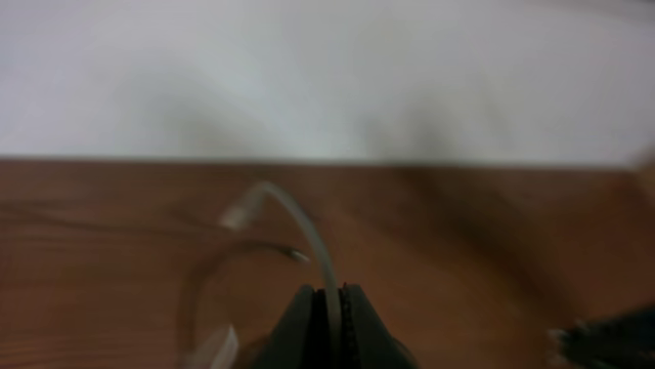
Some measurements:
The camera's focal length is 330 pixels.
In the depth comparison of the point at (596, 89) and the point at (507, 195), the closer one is the point at (596, 89).
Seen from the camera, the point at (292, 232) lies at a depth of 56 cm.
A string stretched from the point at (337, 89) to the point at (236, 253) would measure 29 cm.
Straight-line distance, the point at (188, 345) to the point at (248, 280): 11 cm.
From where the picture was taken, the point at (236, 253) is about 52 cm away.
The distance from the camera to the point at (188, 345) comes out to 43 cm.
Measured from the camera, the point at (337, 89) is 50 cm away.
